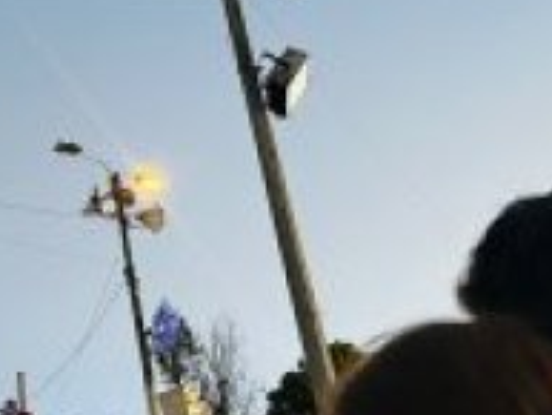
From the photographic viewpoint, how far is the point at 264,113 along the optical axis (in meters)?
9.99

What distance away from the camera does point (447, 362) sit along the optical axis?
1186 millimetres

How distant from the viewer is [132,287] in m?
21.9

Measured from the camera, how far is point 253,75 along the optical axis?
33.2 ft

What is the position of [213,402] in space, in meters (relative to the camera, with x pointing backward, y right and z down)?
(-31.61, -1.42, 4.35)

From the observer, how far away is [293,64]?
1004cm

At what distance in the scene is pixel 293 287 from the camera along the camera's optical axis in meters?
9.30

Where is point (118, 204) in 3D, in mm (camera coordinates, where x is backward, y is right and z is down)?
(-22712, -2541, -44)

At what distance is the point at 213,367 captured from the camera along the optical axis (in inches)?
1296

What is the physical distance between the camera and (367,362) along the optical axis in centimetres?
121

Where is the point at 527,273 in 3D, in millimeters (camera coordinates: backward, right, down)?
(-1487, 251, 67)

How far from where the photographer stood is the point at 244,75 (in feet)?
33.1
